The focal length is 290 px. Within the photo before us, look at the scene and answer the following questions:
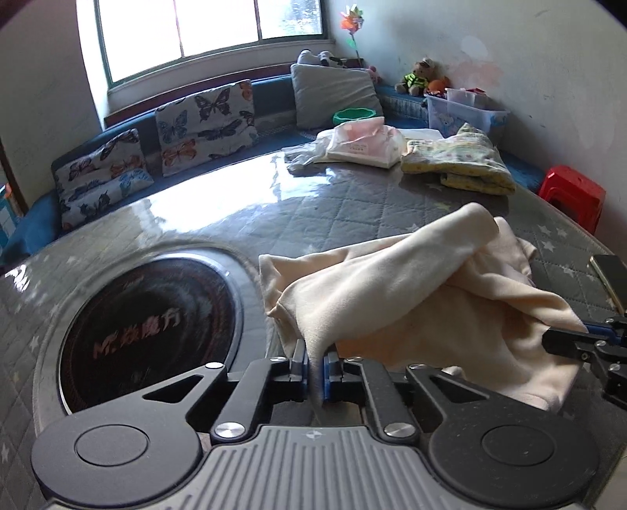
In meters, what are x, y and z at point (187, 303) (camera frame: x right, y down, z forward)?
(-0.130, 0.028, 0.276)

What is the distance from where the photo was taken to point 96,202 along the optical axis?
1191 millimetres

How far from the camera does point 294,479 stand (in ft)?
0.145

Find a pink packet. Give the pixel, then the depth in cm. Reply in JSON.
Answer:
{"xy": [365, 143], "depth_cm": 44.2}

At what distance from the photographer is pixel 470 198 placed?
1.222 feet

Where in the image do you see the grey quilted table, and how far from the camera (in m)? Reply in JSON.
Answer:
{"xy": [353, 212], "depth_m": 0.361}

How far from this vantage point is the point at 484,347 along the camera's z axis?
6.89 inches

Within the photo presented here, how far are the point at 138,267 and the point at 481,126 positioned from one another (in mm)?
1555

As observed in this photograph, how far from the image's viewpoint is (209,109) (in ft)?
4.677

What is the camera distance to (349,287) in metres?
0.163

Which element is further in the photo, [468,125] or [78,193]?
[78,193]

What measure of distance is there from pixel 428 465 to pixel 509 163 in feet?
5.288

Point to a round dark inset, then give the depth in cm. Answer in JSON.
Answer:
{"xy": [149, 334], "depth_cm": 24.9}

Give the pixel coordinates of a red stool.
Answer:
(572,196)

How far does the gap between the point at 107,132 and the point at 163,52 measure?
1.134 meters

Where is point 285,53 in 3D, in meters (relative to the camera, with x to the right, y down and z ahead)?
(-0.268, -1.999, 2.053)

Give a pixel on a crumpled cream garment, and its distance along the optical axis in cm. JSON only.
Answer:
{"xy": [412, 290], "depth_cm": 16.8}

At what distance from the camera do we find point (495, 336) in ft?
0.586

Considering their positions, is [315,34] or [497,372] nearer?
[497,372]

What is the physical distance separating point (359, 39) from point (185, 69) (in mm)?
1470

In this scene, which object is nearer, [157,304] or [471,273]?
[471,273]

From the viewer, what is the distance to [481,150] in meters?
0.412
